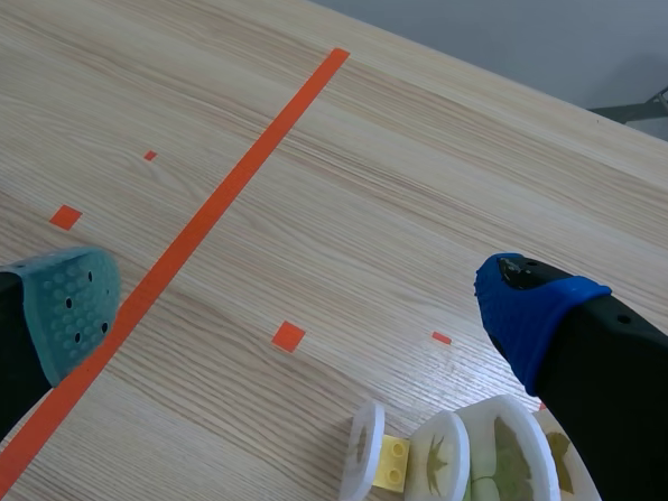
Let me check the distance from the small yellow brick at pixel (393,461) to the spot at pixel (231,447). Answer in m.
0.110 m
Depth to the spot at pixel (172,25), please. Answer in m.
0.501 m
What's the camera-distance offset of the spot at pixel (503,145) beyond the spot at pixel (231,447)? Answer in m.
0.162 m
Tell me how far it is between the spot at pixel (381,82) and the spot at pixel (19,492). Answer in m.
0.474 m
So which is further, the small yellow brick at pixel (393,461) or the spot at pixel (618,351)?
the small yellow brick at pixel (393,461)
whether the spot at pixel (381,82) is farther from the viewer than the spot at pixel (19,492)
yes
